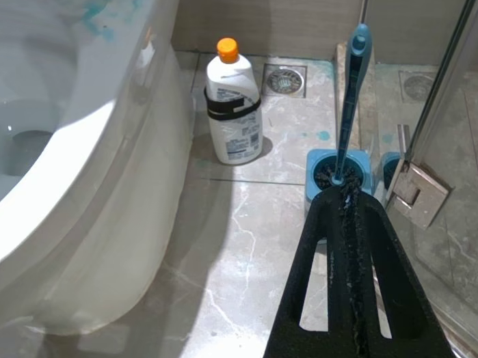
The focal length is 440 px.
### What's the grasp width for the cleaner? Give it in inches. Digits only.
3.5

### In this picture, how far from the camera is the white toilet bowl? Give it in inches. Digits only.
15.2

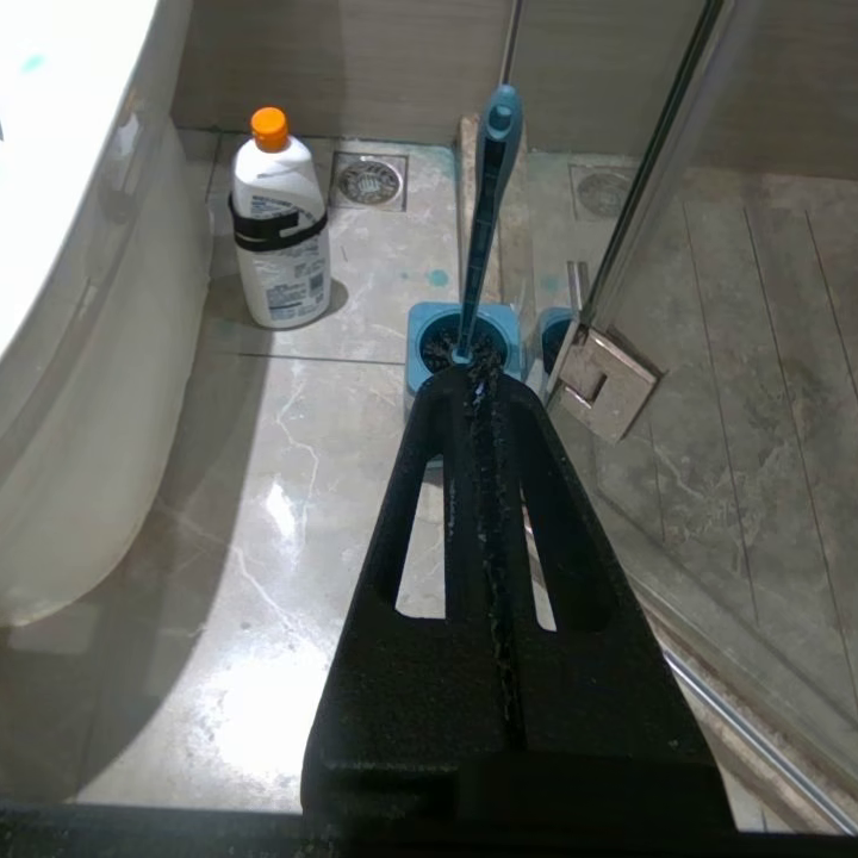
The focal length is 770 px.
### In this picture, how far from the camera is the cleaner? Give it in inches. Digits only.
27.7

